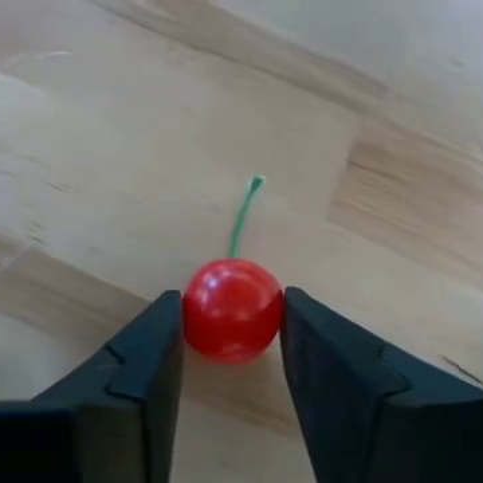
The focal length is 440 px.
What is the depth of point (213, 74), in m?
0.139
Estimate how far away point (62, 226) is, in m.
0.120
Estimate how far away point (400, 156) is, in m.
0.139
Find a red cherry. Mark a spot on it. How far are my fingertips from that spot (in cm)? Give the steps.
Where the fingertips would meet: pixel (241, 315), depth ≈ 10.9 cm
Red cherry: pixel (232, 297), depth ≈ 10.0 cm
Forward = object depth − fingertip depth = 10.0 − 10.9 = -0.9 cm
Right of the fingertips ≈ -0.3 cm
Down from the fingertips ≈ -0.6 cm
Straight-line distance = √(forward² + right² + down²) = √((-0.9)² + (-0.3)² + (-0.6)²) = 1.1 cm
